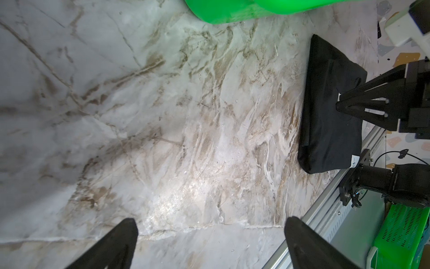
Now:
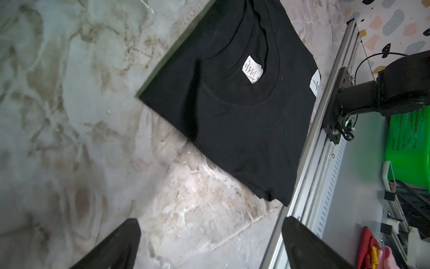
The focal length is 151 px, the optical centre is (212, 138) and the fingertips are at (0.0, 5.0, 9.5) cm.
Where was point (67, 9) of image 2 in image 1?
[243, 36]
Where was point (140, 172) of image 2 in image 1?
[234, 147]
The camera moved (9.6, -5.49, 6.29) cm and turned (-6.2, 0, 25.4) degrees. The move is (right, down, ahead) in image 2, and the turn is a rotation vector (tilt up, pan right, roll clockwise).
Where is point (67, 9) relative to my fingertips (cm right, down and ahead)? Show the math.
Same point in image 1: (243, 36)
Lens distortion: small
With the camera's turn undone = (243, 36) rotated by (6.2, 0, -25.4) degrees = (191, 7)
Shift in x = 191 - 67 = 124 px
Pixels from centre = 191 - 212 = -21 px
Depth = (focal length * move right - pixels from centre * move ahead) / shift = (151 * 9.6 - (-21) * 6.29) / 124 = (1449.6 - (-132.09)) / 124 = 1581.69 / 124 = 12.8 cm
Right of the camera ≈ -12.4 cm
Down from the camera ≈ -10.3 cm
Offset = (right, down, depth) - fingertips = (-12.4, -10.3, 12.8) - (0.0, 5.0, 9.5) = (-12.4, -15.3, 3.3) cm
Between the fingers? no
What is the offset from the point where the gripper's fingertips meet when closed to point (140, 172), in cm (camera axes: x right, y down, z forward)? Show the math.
Same point in image 1: (234, 147)
Lens distortion: small
With the camera's turn undone = (234, 147) rotated by (6.2, 0, -25.4) degrees = (232, 121)
Shift in x = 232 - 140 = 92 px
Pixels from centre = 232 - 212 = 20 px
Depth = (focal length * move right - pixels from centre * move ahead) / shift = (151 * 9.6 - 20 * 6.29) / 92 = (1449.6 - 125.8) / 92 = 1323.8 / 92 = 14.4 cm
Right of the camera ≈ -6.9 cm
Down from the camera ≈ 3.0 cm
Offset = (right, down, depth) - fingertips = (-6.9, 3.0, 14.4) - (0.0, 5.0, 9.5) = (-6.9, -2.0, 4.9) cm
Between the fingers? no
